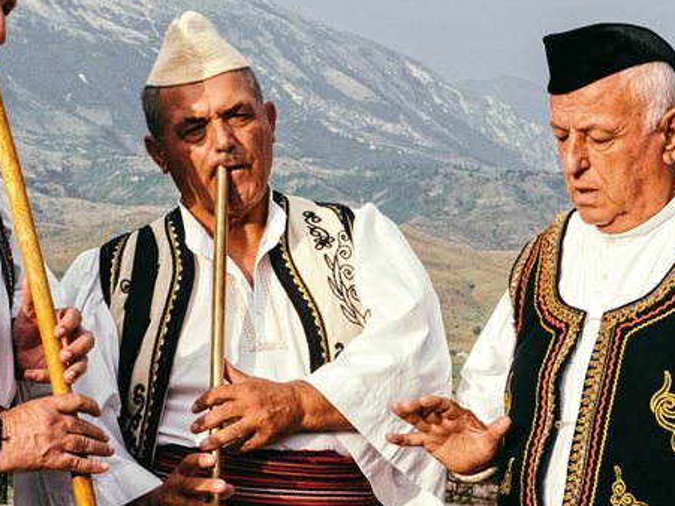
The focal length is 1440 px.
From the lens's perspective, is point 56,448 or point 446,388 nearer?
point 56,448

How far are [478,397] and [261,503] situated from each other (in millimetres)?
624

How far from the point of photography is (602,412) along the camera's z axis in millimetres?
3223

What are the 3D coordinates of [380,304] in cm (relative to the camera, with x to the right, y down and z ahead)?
(12, 14, 384)

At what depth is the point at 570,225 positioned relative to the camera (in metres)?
3.67

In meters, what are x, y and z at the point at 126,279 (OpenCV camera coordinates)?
(-0.56, 0.07, 3.83)

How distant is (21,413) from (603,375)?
128 centimetres

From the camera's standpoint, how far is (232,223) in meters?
3.91

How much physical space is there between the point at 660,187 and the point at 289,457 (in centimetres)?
116

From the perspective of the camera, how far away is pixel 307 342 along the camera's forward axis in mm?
3833

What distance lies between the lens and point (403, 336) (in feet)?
12.5

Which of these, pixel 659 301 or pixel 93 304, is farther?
pixel 93 304

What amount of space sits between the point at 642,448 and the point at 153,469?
4.19 feet

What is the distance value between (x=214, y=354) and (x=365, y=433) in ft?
1.51

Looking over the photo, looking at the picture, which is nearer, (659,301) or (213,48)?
(659,301)

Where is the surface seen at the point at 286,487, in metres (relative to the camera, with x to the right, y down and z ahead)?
(-0.13, 0.61, 3.71)

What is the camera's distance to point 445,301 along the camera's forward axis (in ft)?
220

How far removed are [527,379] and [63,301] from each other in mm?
1201

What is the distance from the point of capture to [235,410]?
3493 millimetres

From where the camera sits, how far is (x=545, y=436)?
10.9 feet

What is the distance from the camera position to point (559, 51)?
3.41 m
